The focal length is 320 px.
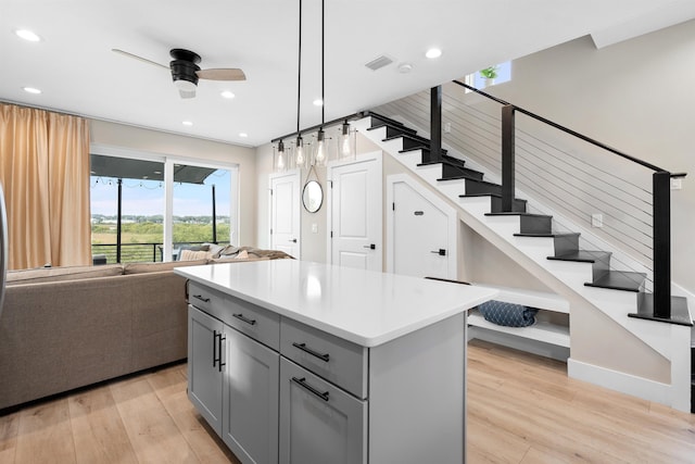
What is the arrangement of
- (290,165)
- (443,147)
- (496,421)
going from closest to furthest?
(496,421), (443,147), (290,165)

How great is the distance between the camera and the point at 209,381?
180 cm

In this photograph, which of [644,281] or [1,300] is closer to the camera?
[1,300]

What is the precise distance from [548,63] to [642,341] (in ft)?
9.59

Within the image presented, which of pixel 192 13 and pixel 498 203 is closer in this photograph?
pixel 192 13

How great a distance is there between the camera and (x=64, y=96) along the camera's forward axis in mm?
3678

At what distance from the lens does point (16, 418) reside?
79.4 inches

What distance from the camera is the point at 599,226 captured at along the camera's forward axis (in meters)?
3.19

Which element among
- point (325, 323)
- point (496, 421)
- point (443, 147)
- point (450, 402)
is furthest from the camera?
point (443, 147)

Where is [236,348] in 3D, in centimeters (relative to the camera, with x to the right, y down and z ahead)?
(-55, 57, 156)

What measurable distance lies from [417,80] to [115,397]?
3.78 metres

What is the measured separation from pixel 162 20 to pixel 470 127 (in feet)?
11.4

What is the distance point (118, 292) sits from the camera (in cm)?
245

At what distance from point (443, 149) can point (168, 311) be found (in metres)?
3.72

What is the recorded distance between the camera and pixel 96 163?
15.2ft

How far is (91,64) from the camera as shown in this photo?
9.71 ft

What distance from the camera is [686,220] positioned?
107 inches

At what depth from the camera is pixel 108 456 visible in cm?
170

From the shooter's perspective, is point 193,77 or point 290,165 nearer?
point 193,77

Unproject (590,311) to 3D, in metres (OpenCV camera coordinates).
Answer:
(1.91, 0.63, 2.51)

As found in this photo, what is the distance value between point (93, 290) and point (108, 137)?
10.7 ft

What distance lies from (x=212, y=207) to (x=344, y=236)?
9.34 ft

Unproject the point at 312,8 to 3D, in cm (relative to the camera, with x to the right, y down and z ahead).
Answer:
(-24, -152, 216)
